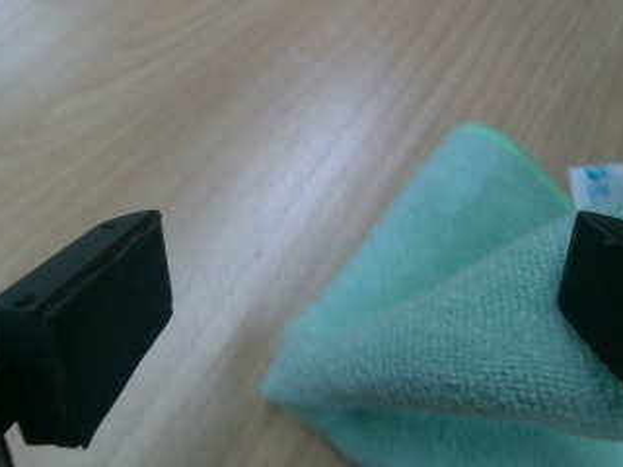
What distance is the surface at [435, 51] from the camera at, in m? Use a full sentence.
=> Seen from the camera, the surface at [435, 51] lies at a depth of 0.193 m.
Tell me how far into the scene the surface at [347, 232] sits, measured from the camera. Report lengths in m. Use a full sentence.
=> The distance from the camera to the surface at [347, 232] is 0.163 m.
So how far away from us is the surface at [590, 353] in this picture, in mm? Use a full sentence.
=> The estimated depth of the surface at [590, 353] from the camera is 79 mm.
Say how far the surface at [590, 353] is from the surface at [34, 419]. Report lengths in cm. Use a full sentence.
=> The segment joining the surface at [590, 353] and the surface at [34, 419] has a length of 9.5 cm.
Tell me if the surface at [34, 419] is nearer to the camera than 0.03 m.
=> no
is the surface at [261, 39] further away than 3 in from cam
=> yes
